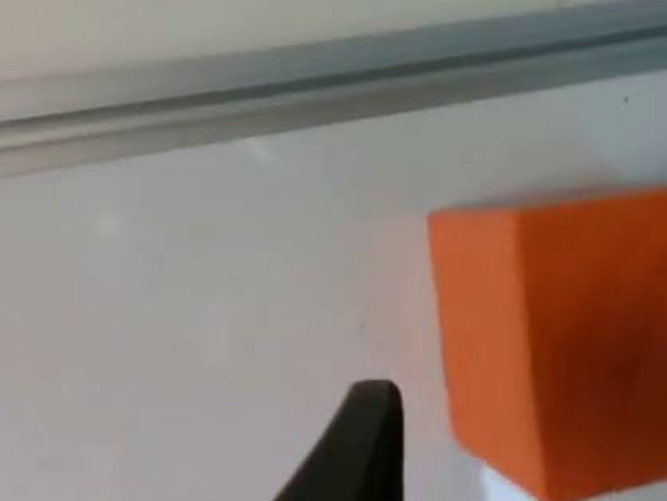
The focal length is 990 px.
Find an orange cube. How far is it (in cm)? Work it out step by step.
Location: (611, 332)
Endpoints: (595, 198), (628, 488)
Apparent span = √((628 − 595)² + (488 − 198)²) = 292 px
Physical span ≈ 5.0 cm
Depth = focal length × physical span / apparent span = 990 × 5.0 / 292 = 17.0 cm
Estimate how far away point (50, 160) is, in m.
0.196
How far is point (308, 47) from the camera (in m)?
0.213
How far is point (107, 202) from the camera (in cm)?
19.9
